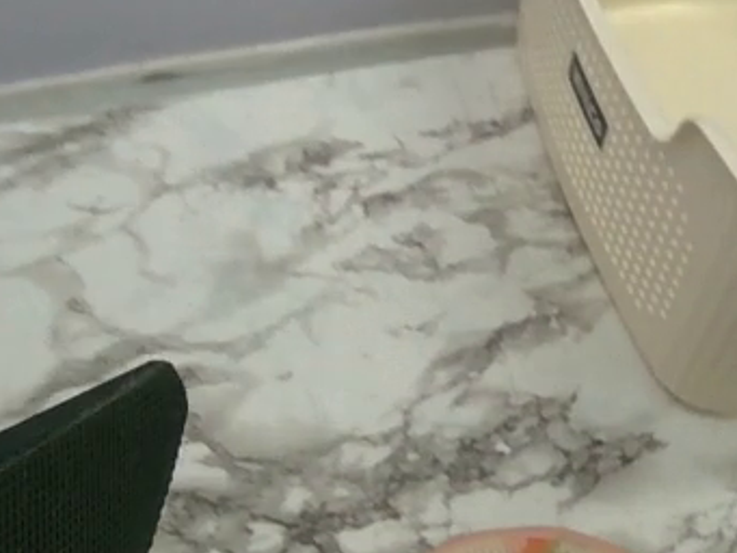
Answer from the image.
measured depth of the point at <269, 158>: 0.624m
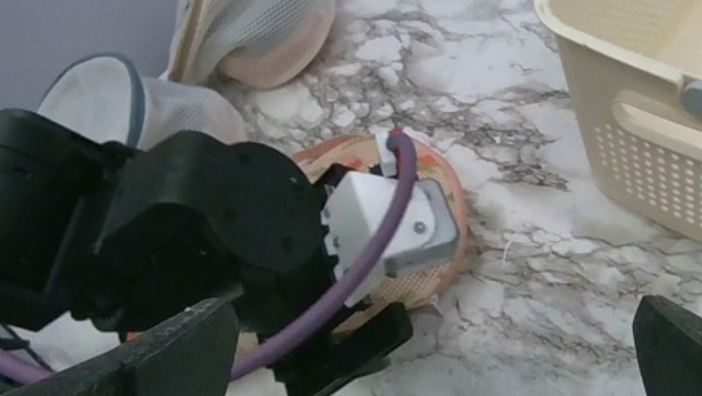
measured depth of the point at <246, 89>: 0.792m
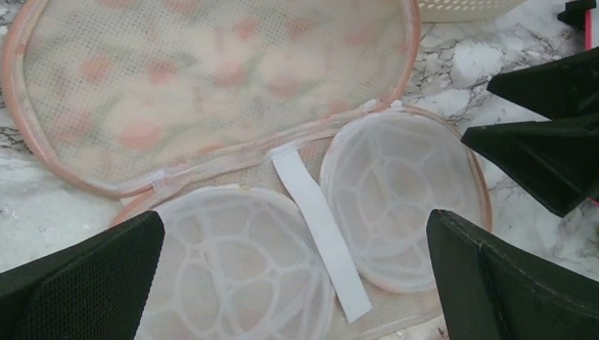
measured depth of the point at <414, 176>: 0.391m
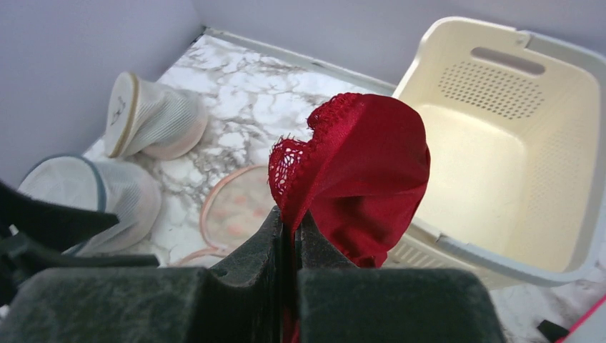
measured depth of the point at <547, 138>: 0.520m
